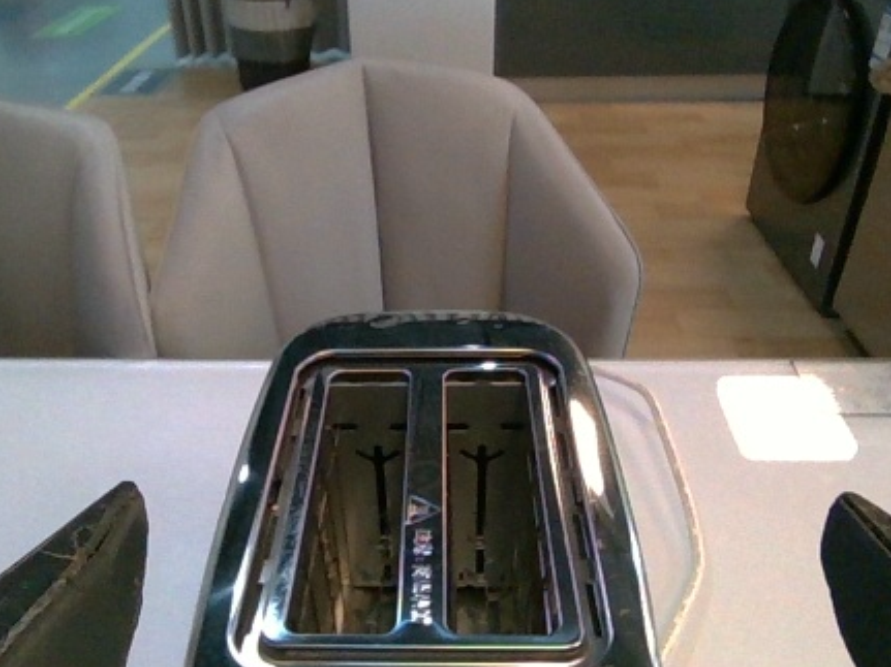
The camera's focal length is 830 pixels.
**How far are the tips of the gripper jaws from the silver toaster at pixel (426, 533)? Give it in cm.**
19.6 centimeters.

